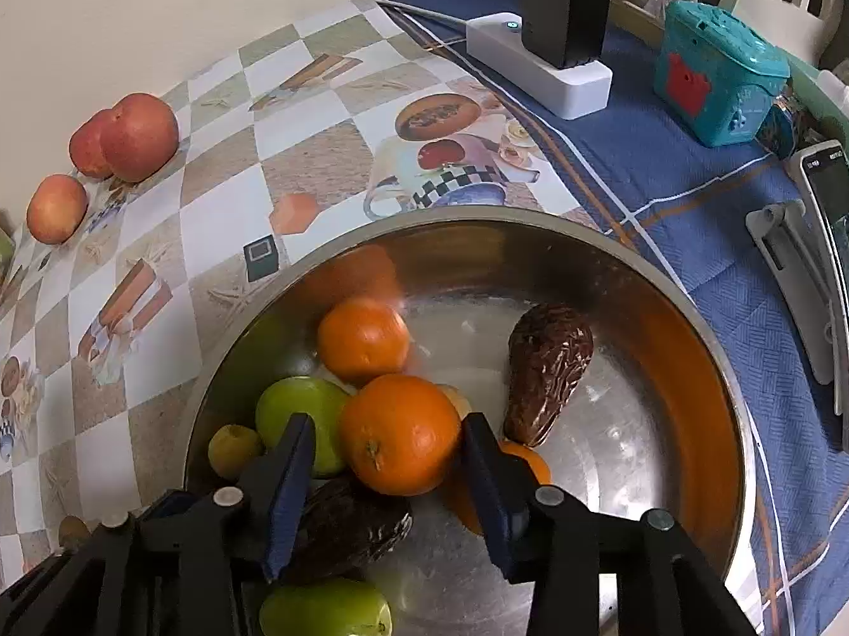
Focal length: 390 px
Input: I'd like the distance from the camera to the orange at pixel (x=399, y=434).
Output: 10.7 centimetres
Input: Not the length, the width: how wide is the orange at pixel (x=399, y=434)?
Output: 3.6 centimetres
